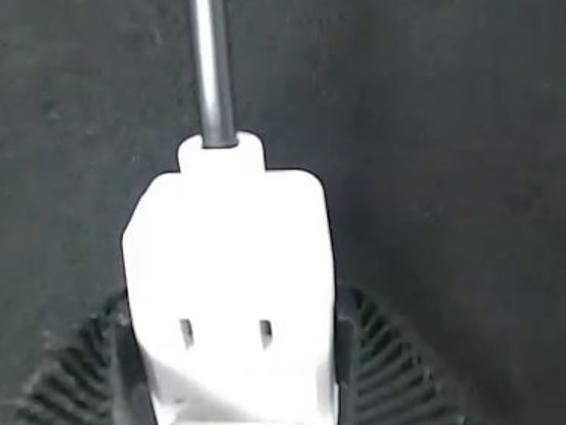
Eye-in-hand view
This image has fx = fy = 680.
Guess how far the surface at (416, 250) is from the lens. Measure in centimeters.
13.9 cm.
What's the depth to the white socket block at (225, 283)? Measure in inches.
3.9 in.
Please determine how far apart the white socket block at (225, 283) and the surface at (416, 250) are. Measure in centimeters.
5.3 cm.
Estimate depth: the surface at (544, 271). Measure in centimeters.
14.2 cm.
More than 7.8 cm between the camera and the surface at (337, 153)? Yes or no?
Yes.
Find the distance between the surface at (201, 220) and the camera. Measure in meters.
0.098 m.
